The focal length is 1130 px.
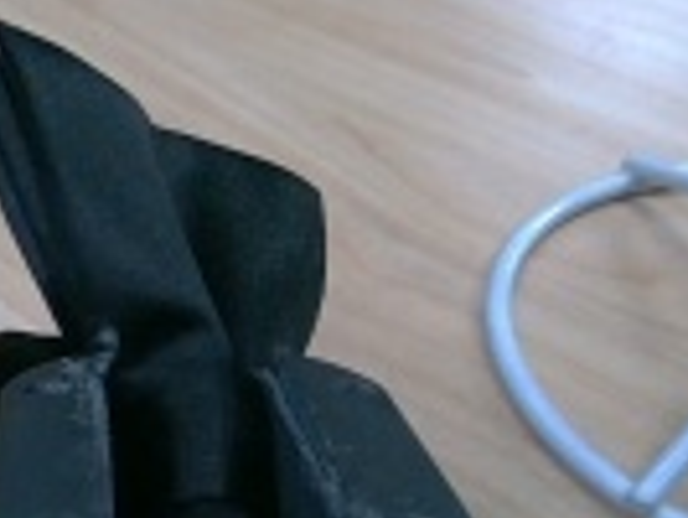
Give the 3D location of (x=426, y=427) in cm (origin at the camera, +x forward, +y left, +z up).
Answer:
(23.7, -1.6, -3.5)

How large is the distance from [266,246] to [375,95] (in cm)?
20.7

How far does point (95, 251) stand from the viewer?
0.12 meters

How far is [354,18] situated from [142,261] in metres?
0.27

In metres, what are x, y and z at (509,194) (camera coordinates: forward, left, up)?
(0.305, -0.040, 0.015)

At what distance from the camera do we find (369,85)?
1.128 ft

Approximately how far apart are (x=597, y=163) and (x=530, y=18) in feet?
0.26

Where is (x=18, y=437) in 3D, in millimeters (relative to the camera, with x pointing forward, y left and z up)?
(84, 25, -14)

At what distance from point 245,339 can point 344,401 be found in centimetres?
3.1

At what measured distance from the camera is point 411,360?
25.3 cm

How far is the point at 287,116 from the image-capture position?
1.074 feet

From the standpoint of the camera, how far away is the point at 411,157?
31.5 centimetres

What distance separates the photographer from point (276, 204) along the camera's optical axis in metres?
0.14

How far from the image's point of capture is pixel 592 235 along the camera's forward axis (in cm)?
29.5

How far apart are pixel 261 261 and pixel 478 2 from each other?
27.1 cm

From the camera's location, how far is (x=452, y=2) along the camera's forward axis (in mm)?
387

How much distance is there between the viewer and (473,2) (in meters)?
0.39

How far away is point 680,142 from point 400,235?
0.09m
